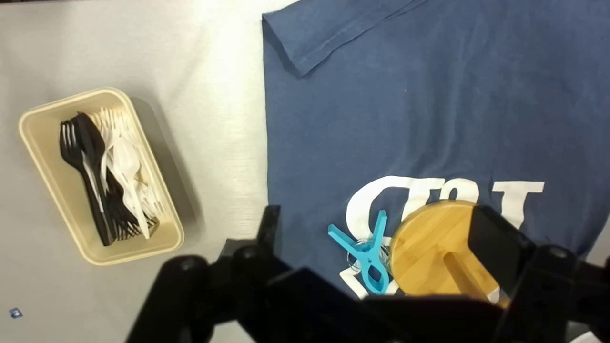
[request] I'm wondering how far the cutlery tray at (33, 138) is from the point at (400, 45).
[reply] around 462 millimeters
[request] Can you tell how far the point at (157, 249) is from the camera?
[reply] around 476 millimeters
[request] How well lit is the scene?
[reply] The scene is fairly brightly lit, though the gripper at the bottom is very dark.
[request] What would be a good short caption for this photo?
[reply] Plastic cutlery beside a navy shirt on a table
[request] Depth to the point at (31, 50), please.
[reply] around 445 millimeters
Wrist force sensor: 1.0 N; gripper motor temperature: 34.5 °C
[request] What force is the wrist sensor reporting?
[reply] The wrist force sensor reads 1.0 N.
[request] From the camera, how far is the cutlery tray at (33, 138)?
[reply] around 436 millimeters
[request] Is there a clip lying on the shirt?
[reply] Yes, a blue one.
